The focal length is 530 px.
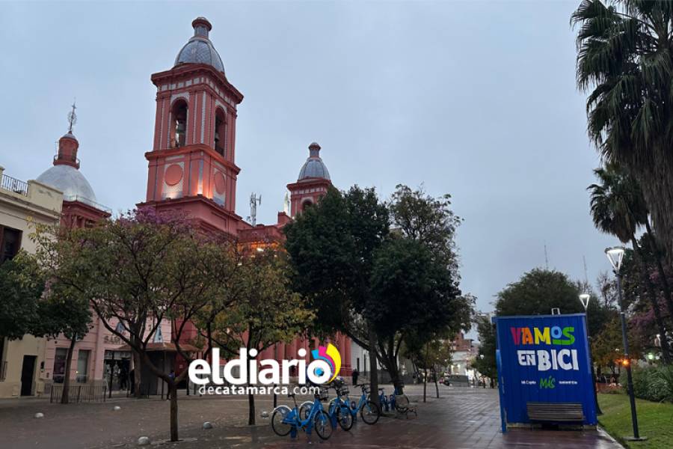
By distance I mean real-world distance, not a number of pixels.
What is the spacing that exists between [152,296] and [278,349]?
133 ft

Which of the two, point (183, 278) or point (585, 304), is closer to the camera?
point (183, 278)

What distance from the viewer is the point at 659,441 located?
36.6 ft

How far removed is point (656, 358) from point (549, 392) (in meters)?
34.6

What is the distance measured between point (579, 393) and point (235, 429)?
9.55 metres

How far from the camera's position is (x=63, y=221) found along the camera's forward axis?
33750 millimetres

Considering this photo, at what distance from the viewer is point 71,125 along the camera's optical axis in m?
45.4

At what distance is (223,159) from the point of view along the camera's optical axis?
150 ft

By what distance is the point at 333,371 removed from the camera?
37906 mm

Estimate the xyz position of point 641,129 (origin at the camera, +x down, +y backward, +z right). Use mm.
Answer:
(-2793, -15641, 8997)

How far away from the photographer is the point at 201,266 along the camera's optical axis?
1298 cm

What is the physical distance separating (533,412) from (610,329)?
2330 centimetres

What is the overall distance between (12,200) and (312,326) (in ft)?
58.0

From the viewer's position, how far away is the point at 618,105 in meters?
16.4

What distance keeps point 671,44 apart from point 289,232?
14.5 m

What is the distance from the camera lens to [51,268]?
1254 centimetres

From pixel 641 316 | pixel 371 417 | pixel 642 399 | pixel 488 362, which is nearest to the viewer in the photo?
pixel 371 417

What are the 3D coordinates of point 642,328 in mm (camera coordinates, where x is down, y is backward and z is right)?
(7298, -37062, 21424)

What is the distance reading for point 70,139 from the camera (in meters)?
43.5

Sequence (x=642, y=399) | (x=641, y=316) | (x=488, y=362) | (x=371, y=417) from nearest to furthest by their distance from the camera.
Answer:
(x=371, y=417), (x=642, y=399), (x=641, y=316), (x=488, y=362)

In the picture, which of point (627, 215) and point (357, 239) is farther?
point (627, 215)

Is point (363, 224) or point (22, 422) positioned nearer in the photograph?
point (22, 422)

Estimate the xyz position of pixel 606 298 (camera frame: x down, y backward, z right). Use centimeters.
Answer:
(704, -5066, 2585)
